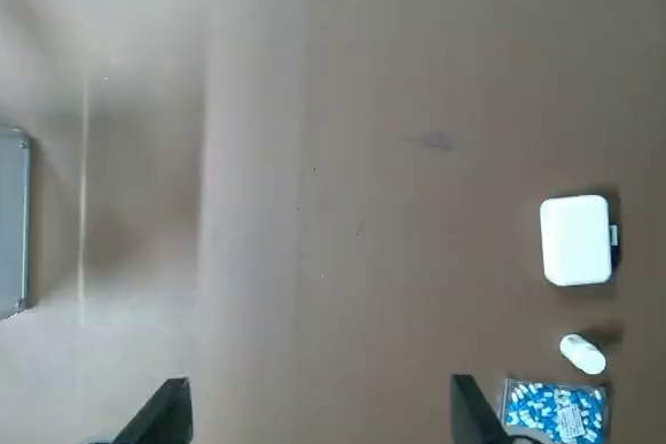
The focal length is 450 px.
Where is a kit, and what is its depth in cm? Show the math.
Position in the image: (1, 224)
Edges: (6, 126), (6, 318)
Size in the image = 318 − 126 = 192 px
True size ≈ 24.6 cm
Distance from the camera = focal length × true size / size in the image = 450 × 24.6 / 192 = 57.7 cm
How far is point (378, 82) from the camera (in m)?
0.563
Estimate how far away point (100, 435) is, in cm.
61.9
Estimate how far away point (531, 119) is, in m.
0.558
